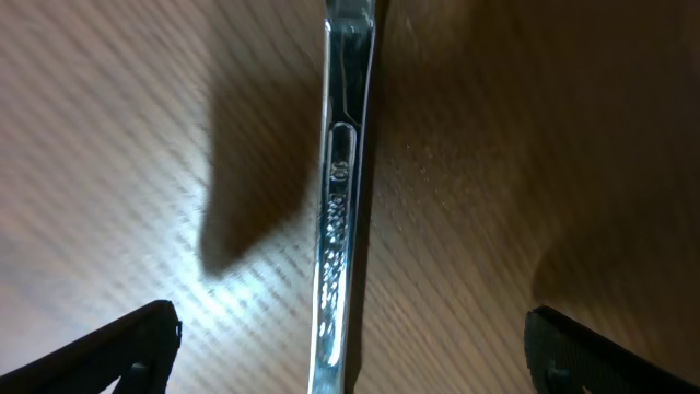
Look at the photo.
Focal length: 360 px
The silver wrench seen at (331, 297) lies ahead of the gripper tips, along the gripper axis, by 0.6 cm.
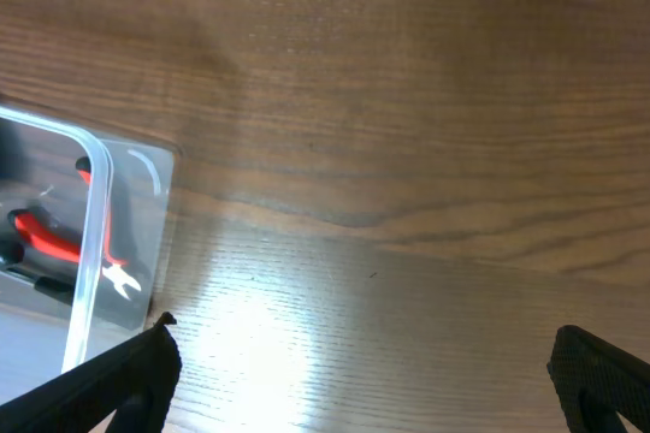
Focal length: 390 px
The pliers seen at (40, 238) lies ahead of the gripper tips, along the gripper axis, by 18.7 cm.
